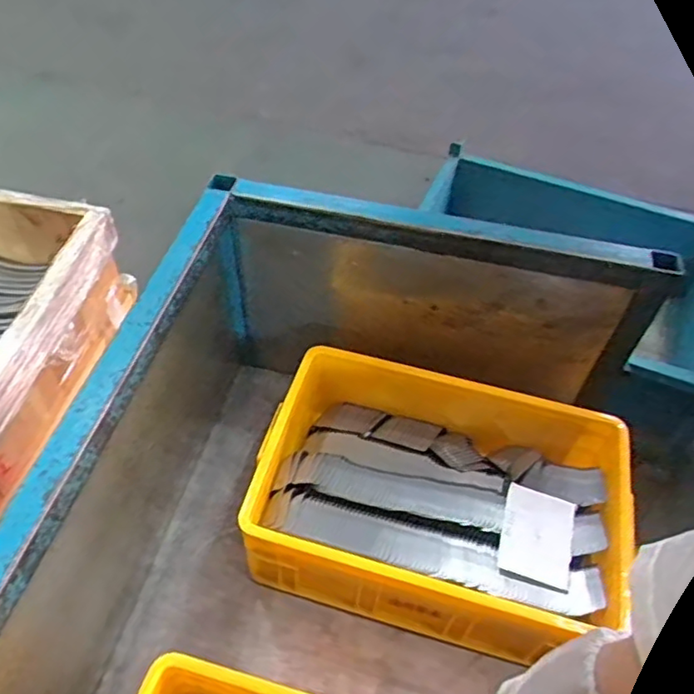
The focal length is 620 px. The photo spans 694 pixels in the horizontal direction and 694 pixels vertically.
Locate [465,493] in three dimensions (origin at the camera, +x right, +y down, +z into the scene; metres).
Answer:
(0.171, 0.211, 0.893)

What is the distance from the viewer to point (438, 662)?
2.876ft

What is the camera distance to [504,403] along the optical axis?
0.97 meters

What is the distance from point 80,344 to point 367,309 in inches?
34.06

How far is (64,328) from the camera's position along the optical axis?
1494 mm

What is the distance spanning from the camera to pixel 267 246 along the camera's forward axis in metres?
0.97

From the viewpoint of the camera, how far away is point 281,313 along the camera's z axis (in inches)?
43.28

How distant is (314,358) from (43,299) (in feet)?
2.51

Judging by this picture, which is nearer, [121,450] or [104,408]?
[104,408]

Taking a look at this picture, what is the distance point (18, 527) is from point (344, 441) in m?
0.54

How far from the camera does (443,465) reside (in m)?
0.99

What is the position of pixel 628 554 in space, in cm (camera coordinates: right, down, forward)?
(38.1, 28.1, 83.8)

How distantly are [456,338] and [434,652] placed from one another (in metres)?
0.48

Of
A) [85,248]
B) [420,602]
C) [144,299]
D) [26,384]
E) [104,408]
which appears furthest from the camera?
[85,248]

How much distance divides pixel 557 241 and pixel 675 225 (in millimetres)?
1738

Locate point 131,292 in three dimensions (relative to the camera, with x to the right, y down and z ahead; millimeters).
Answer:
(-628, -158, 1800)

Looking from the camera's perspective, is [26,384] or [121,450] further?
[26,384]

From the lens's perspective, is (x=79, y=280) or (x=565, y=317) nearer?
(x=565, y=317)

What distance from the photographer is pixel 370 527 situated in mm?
860

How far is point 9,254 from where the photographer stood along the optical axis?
1.71 m

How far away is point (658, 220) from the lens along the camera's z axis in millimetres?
2205

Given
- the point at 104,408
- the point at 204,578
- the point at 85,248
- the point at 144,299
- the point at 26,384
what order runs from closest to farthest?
the point at 104,408 → the point at 144,299 → the point at 204,578 → the point at 26,384 → the point at 85,248

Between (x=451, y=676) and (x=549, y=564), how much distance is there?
0.708 ft
